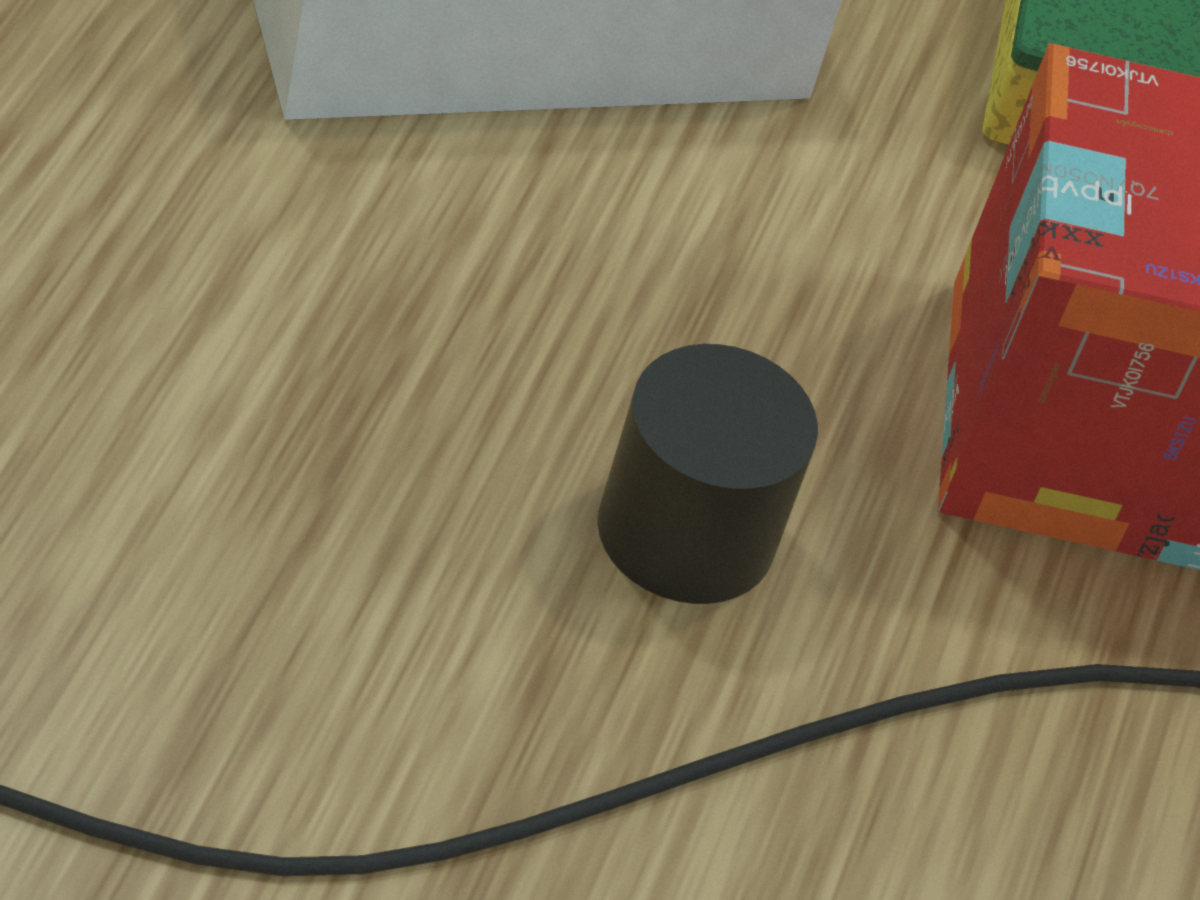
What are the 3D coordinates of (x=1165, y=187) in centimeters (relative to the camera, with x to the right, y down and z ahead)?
(11.1, -5.2, 64.4)

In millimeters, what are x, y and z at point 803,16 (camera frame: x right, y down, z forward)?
(45, -97, 729)

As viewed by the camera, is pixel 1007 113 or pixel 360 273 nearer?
pixel 360 273

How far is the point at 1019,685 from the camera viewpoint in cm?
64.9

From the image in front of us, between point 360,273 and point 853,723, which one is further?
point 360,273

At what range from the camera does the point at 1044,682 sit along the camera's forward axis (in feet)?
2.13

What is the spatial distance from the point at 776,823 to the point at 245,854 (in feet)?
0.34

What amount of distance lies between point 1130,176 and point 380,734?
183mm

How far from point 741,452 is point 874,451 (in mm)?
64

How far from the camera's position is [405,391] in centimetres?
67.2

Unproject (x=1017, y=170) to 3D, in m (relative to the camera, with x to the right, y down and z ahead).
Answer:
(0.086, -0.057, 0.671)

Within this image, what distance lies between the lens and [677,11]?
0.72 metres

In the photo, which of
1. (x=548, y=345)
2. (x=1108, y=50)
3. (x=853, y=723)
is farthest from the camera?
(x=1108, y=50)

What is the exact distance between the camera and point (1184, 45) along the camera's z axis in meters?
0.74

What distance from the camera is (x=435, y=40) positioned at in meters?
0.71

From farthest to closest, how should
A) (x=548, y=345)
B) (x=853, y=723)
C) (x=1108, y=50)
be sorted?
(x=1108, y=50), (x=548, y=345), (x=853, y=723)

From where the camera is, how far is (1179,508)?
667 millimetres

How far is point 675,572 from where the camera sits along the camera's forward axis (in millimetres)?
643

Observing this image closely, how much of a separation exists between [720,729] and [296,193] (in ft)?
0.52

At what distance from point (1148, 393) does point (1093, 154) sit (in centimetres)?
4.9

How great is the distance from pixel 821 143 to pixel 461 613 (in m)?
0.17

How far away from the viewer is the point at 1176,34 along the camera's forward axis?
2.440 feet

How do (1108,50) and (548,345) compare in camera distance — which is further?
(1108,50)
